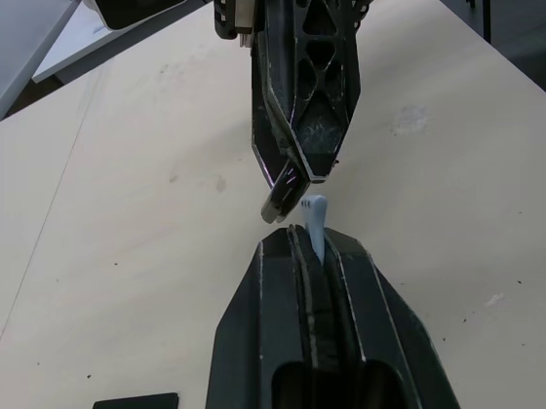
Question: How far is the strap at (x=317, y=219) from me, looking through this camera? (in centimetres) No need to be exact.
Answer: 9

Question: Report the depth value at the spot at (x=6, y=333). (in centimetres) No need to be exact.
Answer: 30

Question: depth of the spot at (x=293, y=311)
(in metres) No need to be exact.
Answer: 0.06

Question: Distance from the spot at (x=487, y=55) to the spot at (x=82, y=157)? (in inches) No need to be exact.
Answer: 17

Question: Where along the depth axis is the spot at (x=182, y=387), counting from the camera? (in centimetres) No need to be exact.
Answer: 19

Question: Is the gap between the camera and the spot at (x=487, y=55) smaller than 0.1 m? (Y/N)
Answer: N

